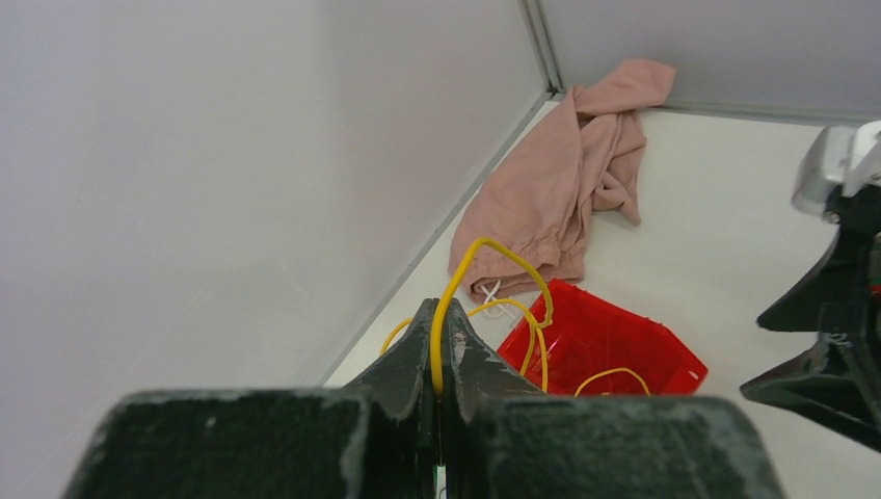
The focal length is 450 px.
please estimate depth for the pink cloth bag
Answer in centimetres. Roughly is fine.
68 cm.
